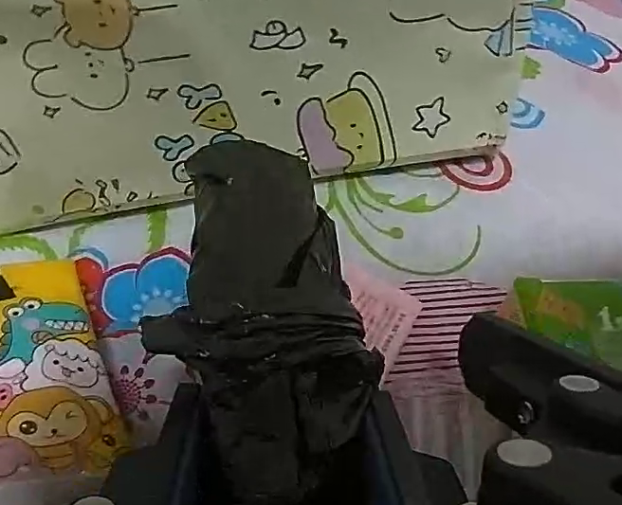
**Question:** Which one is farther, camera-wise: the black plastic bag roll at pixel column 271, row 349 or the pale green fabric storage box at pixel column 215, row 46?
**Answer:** The pale green fabric storage box

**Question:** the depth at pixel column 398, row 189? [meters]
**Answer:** Roughly 0.204 meters

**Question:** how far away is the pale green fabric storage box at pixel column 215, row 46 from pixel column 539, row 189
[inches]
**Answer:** Roughly 5.0 inches

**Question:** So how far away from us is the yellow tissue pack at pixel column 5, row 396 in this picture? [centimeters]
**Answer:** Roughly 10.9 centimeters

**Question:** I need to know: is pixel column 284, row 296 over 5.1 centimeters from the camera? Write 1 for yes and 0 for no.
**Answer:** 1

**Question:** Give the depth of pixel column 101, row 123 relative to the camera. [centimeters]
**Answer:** Roughly 16.0 centimeters

